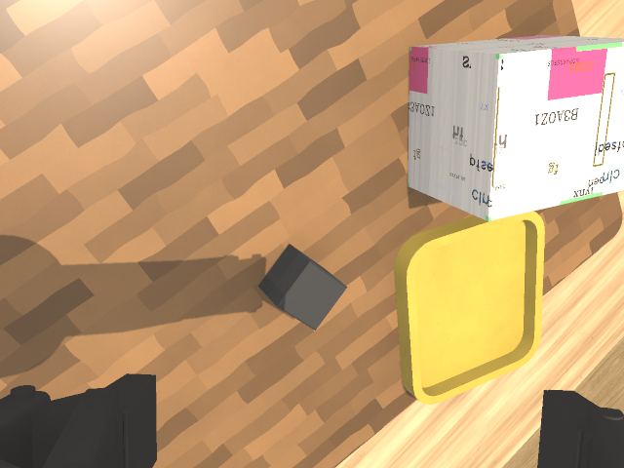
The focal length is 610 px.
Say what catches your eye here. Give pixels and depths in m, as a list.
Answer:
- cube (301, 287): 0.304 m
- box (517, 122): 0.276 m
- tray (468, 303): 0.393 m

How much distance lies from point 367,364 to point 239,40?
206 mm

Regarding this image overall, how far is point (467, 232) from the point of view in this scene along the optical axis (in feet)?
1.180

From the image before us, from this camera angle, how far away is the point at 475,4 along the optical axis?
12.94 inches

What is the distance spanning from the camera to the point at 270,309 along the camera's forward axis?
1.095 feet

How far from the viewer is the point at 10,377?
284 millimetres

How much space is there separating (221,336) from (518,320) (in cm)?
21.2

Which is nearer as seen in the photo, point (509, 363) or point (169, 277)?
point (169, 277)

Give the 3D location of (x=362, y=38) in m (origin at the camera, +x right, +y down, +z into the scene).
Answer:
(0.025, -0.099, 0.307)

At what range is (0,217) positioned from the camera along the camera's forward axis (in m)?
0.261

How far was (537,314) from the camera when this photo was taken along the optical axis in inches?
16.12

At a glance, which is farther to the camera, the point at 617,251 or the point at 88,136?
the point at 617,251

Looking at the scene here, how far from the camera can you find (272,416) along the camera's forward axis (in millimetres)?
358

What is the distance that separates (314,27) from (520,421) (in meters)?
0.334

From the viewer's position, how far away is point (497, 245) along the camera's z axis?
38.8 cm

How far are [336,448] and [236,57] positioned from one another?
0.815ft

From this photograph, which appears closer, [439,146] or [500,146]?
[500,146]

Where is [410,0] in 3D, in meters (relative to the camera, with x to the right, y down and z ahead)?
(0.051, -0.120, 0.311)
